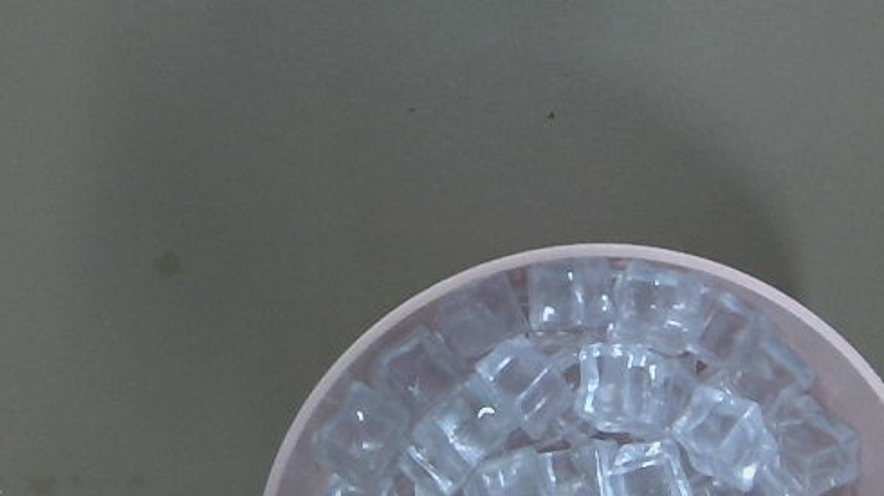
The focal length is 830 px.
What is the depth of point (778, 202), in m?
0.324
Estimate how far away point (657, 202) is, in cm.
32.6
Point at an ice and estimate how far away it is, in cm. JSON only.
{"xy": [726, 437], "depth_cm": 25.7}
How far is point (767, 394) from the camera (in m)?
0.267
